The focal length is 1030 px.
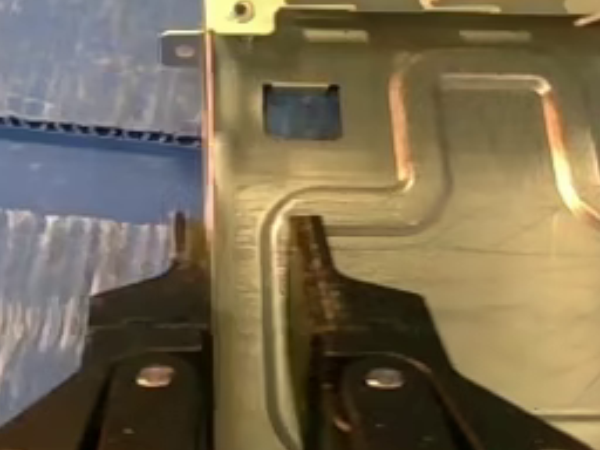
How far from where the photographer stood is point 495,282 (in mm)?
188

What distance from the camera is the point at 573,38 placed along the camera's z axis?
20.9 centimetres

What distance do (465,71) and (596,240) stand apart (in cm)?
4.1

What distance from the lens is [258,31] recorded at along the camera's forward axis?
0.183 metres

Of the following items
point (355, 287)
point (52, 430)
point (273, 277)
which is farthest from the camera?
point (273, 277)

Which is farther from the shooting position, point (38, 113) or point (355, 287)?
point (38, 113)

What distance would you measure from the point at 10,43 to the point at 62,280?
0.063 m

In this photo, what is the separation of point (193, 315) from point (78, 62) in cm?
11.5

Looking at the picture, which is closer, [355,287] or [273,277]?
[355,287]

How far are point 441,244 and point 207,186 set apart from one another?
0.144 ft

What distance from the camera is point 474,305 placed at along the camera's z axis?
18.5 cm

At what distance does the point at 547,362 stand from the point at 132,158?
0.309 feet

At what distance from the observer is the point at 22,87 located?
0.732 ft

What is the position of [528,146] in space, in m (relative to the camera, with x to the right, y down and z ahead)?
(0.043, -0.015, 0.201)

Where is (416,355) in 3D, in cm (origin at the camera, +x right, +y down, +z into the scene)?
(1.4, 1.6, 12.7)

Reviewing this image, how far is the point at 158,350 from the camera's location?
0.397 feet

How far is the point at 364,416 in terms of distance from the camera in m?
0.112

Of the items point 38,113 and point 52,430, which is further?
point 38,113

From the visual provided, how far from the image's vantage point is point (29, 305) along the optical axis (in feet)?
0.642

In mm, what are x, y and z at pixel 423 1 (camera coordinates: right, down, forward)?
(22, -41, 191)

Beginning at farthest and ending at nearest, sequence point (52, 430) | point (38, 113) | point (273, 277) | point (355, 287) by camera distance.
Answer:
point (38, 113) → point (273, 277) → point (355, 287) → point (52, 430)

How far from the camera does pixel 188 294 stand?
0.138 metres
